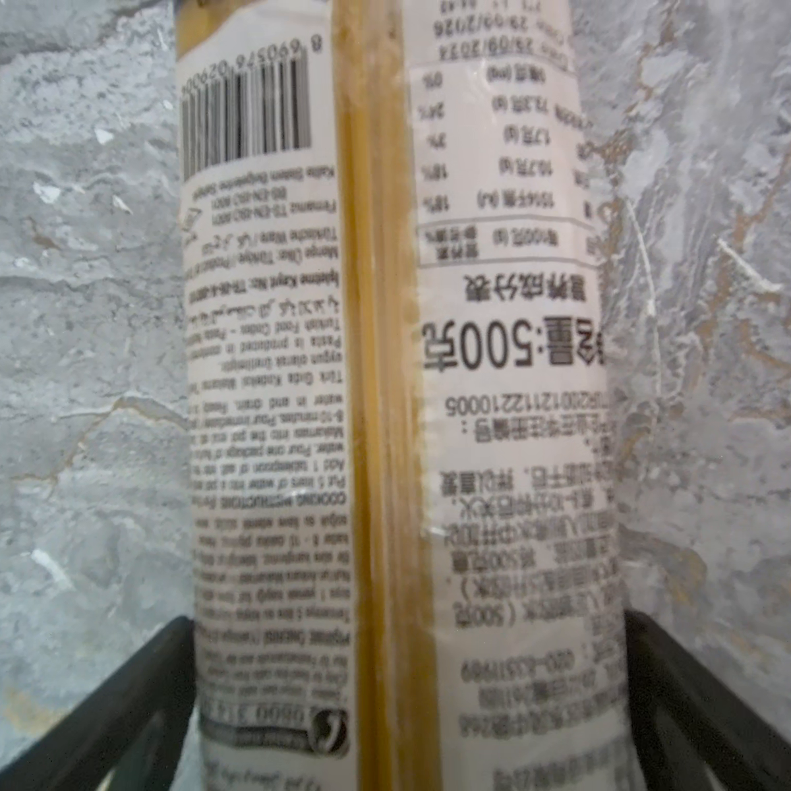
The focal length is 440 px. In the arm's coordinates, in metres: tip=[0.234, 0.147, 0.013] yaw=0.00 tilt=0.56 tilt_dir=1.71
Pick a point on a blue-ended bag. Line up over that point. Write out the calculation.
Blue-ended bag: at (393, 342)
Where the gripper would land: (401, 639)
Gap right in the picture ≈ 0.002 m
Gap up in the picture ≈ 0.056 m
Picture right, in the arm's axes = (cos(yaw), sin(yaw)) = (cos(0.00), sin(0.00)) = (1.000, 0.000)
Picture up, in the arm's axes = (-sin(yaw), cos(yaw)) = (0.000, 1.000)
Move = gap right * picture right + gap up * picture up = 0.002 * (1.000, 0.000) + 0.056 * (0.000, 1.000) = (0.002, 0.056) m
Goal = tip + move = (0.234, 0.147) + (0.002, 0.056) = (0.236, 0.203) m
Length of the move = sqrt(0.002^2 + 0.056^2) = 0.056 m
Lined up before moving (within 0.02 m)? 0.056 >= 0.02, so no
